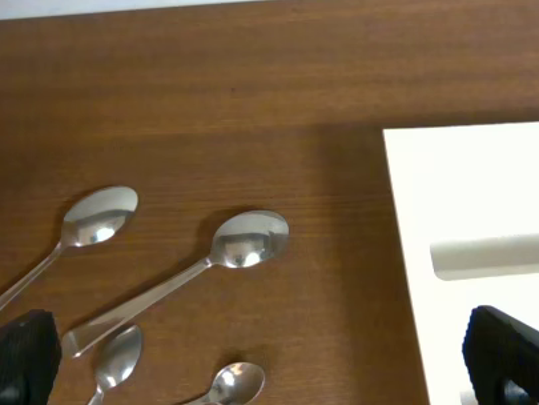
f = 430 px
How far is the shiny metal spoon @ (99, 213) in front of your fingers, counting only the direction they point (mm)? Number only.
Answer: 225
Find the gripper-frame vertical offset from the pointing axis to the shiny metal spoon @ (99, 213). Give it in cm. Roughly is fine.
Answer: 10 down
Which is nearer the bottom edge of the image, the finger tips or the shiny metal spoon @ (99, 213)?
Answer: the finger tips
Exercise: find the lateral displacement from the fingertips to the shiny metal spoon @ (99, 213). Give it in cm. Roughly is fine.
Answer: 13 to the left
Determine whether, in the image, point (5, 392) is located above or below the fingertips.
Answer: below
